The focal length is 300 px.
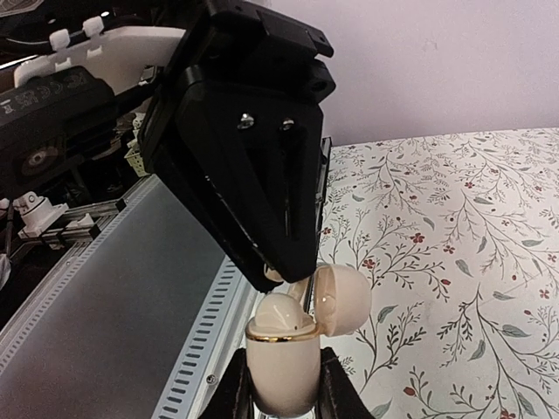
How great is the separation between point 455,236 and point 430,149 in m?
0.279

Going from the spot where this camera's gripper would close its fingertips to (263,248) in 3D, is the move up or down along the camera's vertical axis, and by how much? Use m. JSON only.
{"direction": "up", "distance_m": 0.038}

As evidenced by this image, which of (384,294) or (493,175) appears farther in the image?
(493,175)

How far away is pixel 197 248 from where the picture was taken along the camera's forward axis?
46.1 centimetres

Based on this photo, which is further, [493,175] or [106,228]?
[106,228]

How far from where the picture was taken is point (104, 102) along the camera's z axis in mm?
83

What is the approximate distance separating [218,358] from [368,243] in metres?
0.232

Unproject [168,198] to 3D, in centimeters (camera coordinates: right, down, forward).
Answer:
(-26.4, -2.1, 66.6)

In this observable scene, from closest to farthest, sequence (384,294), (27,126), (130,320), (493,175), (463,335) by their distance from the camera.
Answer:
1. (27,126)
2. (463,335)
3. (384,294)
4. (130,320)
5. (493,175)

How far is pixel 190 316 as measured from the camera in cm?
33.9

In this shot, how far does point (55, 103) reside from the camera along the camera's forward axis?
69 millimetres

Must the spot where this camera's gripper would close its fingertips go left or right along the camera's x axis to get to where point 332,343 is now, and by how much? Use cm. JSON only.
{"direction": "right", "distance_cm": 4.9}

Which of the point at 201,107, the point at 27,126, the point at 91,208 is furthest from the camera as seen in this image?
the point at 91,208

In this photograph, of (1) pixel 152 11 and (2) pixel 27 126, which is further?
(1) pixel 152 11

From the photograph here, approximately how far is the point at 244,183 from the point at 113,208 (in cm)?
71.2

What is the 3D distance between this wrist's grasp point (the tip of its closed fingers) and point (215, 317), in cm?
26.0

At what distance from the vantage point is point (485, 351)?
0.204 metres

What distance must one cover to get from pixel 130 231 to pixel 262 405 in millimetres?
594

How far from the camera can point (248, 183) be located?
0.103 m

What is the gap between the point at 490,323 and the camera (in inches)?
8.84

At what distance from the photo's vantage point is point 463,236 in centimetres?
33.4

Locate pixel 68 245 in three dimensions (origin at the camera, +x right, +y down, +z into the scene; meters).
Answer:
(-0.536, 0.096, 0.618)

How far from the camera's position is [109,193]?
3.288m

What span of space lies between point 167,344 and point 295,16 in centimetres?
67.4

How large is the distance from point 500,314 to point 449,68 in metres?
0.577

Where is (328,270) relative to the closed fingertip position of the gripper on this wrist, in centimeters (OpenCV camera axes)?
(1.4, -3.2, 0.2)

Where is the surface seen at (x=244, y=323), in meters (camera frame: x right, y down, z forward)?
(-0.040, 0.129, 0.313)
